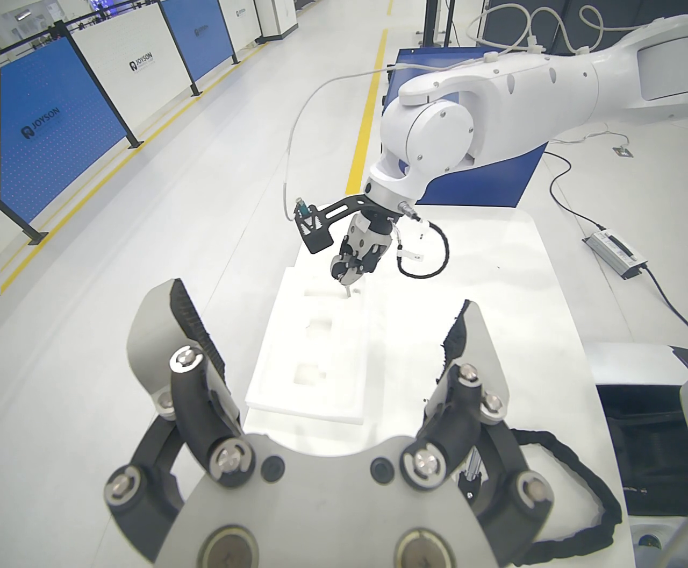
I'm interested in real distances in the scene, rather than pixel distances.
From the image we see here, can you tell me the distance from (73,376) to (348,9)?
887.2 cm

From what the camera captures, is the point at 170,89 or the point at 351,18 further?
the point at 351,18

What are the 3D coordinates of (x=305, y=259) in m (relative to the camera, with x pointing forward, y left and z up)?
(0.663, 0.061, 0.074)

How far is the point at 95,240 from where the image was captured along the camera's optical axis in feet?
6.054

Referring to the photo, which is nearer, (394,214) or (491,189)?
(394,214)

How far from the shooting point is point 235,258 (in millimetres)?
1565

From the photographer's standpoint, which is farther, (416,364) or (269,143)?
(269,143)

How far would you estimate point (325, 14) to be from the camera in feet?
19.717

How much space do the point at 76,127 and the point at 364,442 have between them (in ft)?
11.042

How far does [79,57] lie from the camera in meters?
1.989

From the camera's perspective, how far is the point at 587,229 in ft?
4.417

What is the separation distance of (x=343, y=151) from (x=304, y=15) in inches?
295.36

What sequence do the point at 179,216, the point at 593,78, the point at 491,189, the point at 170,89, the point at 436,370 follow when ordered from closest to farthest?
1. the point at 593,78
2. the point at 436,370
3. the point at 491,189
4. the point at 179,216
5. the point at 170,89

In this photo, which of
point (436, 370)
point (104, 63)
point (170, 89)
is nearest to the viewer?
point (436, 370)

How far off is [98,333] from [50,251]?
117.5cm

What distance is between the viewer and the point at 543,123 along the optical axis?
27.6cm

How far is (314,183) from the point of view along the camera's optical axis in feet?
6.273

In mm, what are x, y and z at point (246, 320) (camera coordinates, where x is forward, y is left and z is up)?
(1317, 424, -163)

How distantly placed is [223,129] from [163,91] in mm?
1213

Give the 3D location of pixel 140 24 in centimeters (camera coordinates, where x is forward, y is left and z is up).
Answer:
(245.1, 204.1, 284.6)

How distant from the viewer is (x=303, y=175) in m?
1.989

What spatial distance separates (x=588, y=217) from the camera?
1.394 meters

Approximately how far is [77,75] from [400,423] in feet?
11.665
